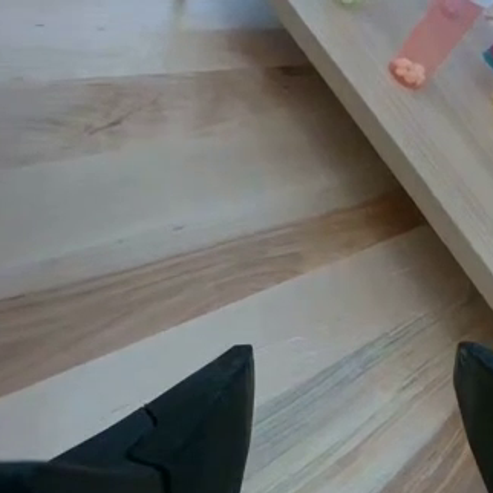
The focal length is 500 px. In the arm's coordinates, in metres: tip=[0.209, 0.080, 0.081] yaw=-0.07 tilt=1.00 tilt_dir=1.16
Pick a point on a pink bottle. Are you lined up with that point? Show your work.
Pink bottle: pixel (435, 31)
Where the gripper would land if it went straight down: (214, 457)
Gap right in the image ≈ 0.071 m
Gap up in the image ≈ 0.207 m
Image right, in the arm's axes = (cos(yaw), sin(yaw)) = (cos(-0.07), sin(-0.07)) = (0.998, -0.070)
Image up, in the arm's axes = (-sin(yaw), cos(yaw)) = (0.070, 0.998)
Move = gap right × image right + gap up × image up = 0.071 × (0.998, -0.070) + 0.207 × (0.070, 0.998) = (0.085, 0.202) m
New position = tip + move = (0.209, 0.080) + (0.085, 0.202) = (0.294, 0.282) m
Length of the move = √(0.085² + 0.202²) = 0.219 m
Lined up (within 0.02 m)? 0.219 ≥ 0.02, so no
